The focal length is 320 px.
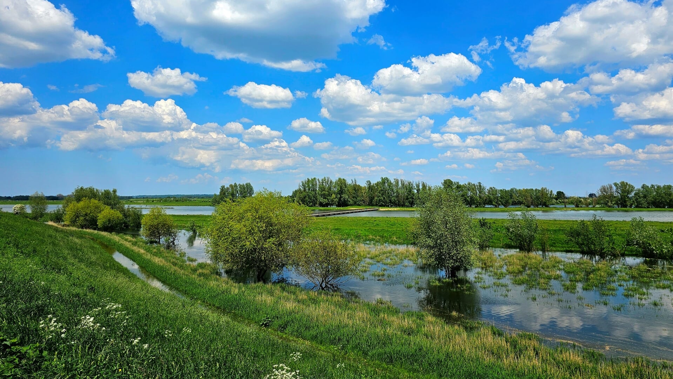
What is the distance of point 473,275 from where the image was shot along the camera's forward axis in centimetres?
3453

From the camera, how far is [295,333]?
58.5 ft

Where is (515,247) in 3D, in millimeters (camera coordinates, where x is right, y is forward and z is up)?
(29051, 51375, -9503)

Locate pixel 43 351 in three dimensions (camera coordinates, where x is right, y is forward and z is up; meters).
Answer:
(-7.73, 8.33, -4.26)

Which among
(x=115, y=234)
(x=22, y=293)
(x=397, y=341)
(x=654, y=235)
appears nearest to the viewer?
(x=22, y=293)

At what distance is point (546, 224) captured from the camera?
66.5 metres

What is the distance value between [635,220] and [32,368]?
204 ft

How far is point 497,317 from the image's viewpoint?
22.3 m

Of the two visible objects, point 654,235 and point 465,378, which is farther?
point 654,235

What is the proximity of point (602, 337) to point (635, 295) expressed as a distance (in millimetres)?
11591

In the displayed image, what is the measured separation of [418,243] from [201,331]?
89.6 ft

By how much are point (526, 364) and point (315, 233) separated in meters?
19.8

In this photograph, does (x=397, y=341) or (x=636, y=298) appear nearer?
(x=397, y=341)

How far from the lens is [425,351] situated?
14.9 metres

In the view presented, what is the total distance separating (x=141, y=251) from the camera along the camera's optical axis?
44250 millimetres

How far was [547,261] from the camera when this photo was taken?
130ft

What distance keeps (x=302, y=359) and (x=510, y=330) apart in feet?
47.3

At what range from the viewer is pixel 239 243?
31.2 meters

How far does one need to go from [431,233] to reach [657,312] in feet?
58.4

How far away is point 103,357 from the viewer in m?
8.75

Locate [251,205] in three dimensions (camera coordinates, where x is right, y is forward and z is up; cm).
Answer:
(-896, 3319, -164)

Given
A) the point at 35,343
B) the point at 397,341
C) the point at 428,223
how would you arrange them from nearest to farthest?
the point at 35,343 → the point at 397,341 → the point at 428,223

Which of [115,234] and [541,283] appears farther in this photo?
[115,234]
